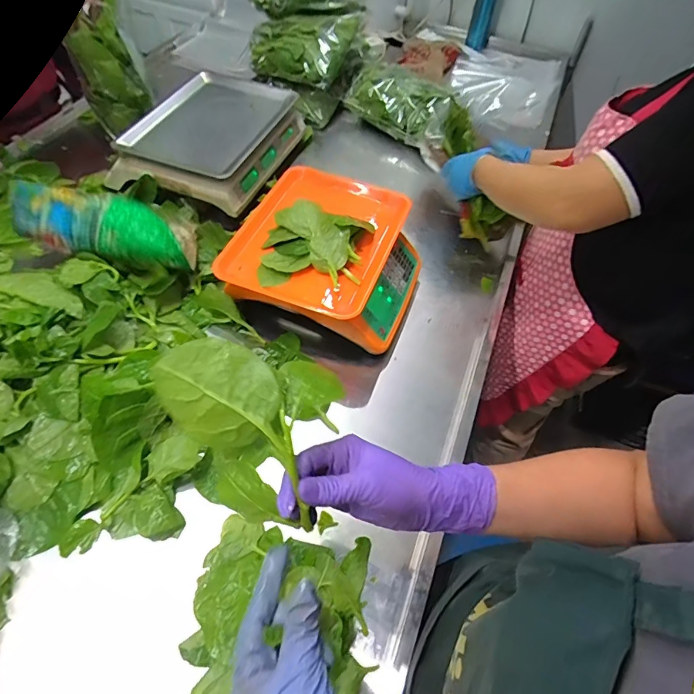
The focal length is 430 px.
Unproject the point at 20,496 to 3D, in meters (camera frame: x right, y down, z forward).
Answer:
(-0.402, 0.184, 0.525)

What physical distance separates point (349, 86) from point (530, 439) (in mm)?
959

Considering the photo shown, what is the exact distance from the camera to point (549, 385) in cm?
82.1

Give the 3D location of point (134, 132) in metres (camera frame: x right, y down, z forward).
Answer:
(-0.387, -0.390, 0.778)

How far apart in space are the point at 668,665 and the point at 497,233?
75.9cm

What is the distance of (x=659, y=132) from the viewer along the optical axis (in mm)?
587

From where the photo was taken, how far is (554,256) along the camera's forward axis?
0.711 meters

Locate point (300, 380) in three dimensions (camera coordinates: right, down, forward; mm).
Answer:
(-34, 25, 311)

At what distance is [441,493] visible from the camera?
328 mm

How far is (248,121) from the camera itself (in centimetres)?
87.9

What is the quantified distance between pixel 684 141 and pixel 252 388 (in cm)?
69.2

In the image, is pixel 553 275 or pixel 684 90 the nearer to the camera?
pixel 684 90

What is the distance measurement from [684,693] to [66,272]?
74.6cm

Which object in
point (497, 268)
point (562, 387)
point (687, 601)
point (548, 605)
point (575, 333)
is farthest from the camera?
point (497, 268)

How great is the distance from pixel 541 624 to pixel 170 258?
24.87 inches

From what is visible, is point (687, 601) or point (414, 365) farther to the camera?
point (414, 365)

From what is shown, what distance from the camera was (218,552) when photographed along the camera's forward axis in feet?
1.712

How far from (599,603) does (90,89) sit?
102.3 cm

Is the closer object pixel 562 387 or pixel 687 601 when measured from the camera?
pixel 687 601

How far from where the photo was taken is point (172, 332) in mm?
635

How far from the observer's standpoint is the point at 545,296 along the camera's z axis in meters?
0.738

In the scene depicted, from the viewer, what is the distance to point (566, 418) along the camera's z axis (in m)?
1.388

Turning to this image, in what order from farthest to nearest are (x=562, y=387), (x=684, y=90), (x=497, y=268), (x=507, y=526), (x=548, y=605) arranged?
(x=497, y=268)
(x=562, y=387)
(x=684, y=90)
(x=507, y=526)
(x=548, y=605)
